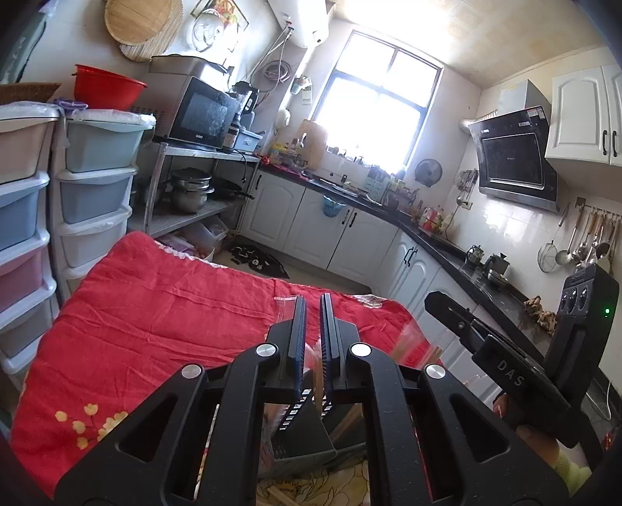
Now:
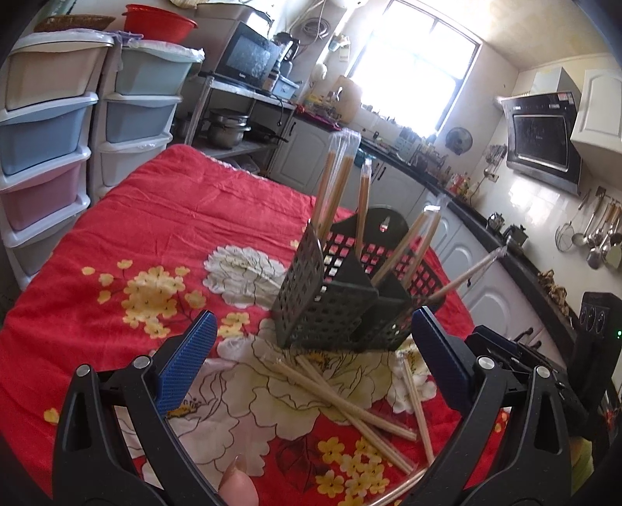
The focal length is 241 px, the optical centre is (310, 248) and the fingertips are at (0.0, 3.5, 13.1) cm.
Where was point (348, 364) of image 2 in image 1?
[319, 488]
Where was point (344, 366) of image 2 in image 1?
[315, 490]
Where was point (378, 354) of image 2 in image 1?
[351, 469]
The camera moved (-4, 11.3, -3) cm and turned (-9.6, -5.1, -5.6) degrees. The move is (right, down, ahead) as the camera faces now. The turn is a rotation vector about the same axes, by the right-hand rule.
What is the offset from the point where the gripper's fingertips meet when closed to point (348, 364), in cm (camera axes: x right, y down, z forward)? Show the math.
In image 1: (319, 488)
Lens distortion: too large to triangulate
Depth by eye ≈ 24.1 cm
Right of the camera ≈ 4.2 cm
Down from the camera ≈ 12.8 cm
From the fingertips = (right, down, depth) - fingertips = (4.2, 12.8, 24.1) - (0.0, 3.5, 13.1) = (4.2, 9.3, 11.0) cm
Between the fingers? no
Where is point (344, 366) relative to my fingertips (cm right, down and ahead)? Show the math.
In image 1: (315, 490)
Lens distortion: too large to triangulate
Depth by eye ≈ 23.9 cm
Right of the camera ≈ 3.7 cm
Down from the camera ≈ 12.9 cm
From the fingertips = (right, down, depth) - fingertips = (3.7, 12.9, 23.9) - (0.0, 3.5, 13.1) = (3.7, 9.4, 10.8) cm
Between the fingers? no
